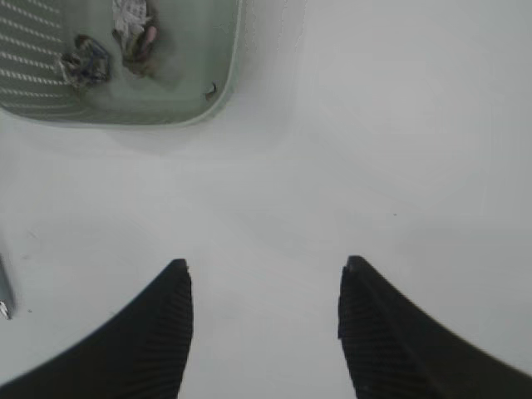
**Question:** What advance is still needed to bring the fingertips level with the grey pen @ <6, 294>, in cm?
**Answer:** 16.8 cm in the pointing direction.

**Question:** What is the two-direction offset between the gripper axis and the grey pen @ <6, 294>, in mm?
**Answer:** Shift 203 mm left and 143 mm down.

